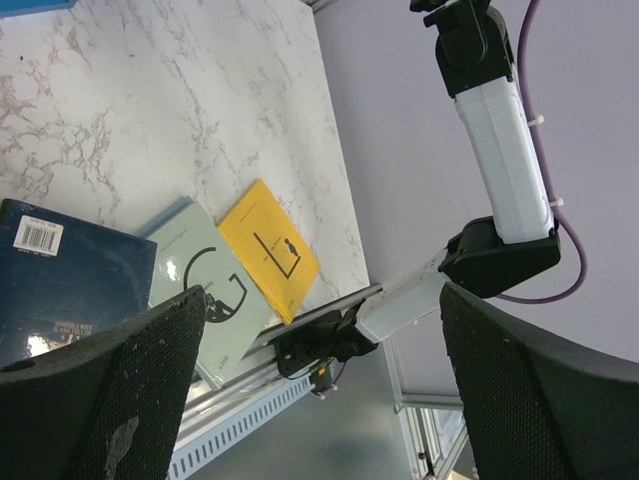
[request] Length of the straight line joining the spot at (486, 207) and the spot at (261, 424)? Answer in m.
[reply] approximately 0.610 meters
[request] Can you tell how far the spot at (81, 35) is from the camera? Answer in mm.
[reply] approximately 492 millimeters
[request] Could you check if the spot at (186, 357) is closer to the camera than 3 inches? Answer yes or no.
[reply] no
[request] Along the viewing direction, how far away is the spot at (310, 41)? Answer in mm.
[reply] approximately 931 millimeters
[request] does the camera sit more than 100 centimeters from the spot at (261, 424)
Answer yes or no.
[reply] no
